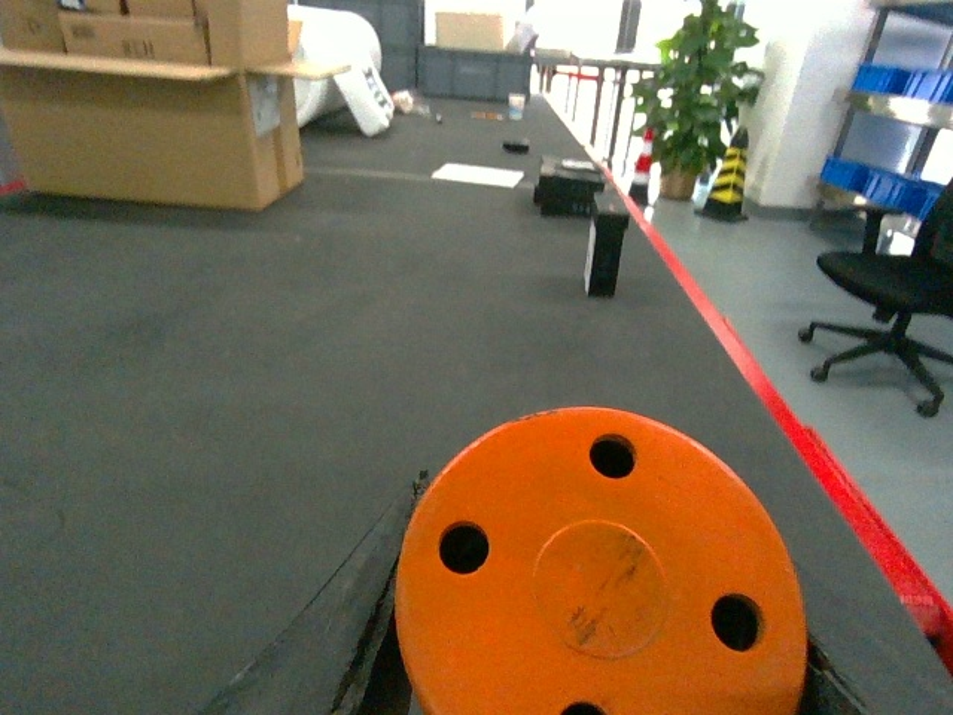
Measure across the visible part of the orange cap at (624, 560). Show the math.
Real size ≈ 4.5 cm
Edge pixels: (398, 560), (791, 560)
Apparent size = 791 − 398 = 393 px
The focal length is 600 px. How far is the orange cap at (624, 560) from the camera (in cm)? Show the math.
Depth = focal length × real size / apparent size = 600 × 4.5 / 393 = 6.9 cm
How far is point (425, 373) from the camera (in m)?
0.687
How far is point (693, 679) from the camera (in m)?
0.063
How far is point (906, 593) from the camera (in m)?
0.458
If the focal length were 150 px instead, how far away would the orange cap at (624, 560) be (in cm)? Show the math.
Depth = focal length × real size / apparent size = 150 × 4.5 / 393 = 1.7 cm
